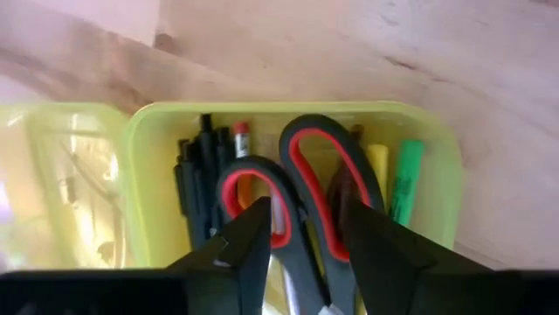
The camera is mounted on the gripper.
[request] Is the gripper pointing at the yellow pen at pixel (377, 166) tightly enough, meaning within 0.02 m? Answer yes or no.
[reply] no
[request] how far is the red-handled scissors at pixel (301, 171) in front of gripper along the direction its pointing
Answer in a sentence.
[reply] The red-handled scissors at pixel (301, 171) lies ahead of the gripper tips, along the gripper axis, by 1.6 cm.
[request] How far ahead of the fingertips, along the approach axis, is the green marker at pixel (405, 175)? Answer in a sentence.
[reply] Along the tool axis, the green marker at pixel (405, 175) sits beyond the tool tip by 1.6 cm.
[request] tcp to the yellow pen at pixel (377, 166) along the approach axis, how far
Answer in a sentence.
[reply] In the gripper's forward direction, the gap from the tips to the yellow pen at pixel (377, 166) measures 1.7 cm.
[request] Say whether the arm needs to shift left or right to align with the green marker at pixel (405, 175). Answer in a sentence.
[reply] Aligning the TCP with the green marker at pixel (405, 175) requires a shift to the right.
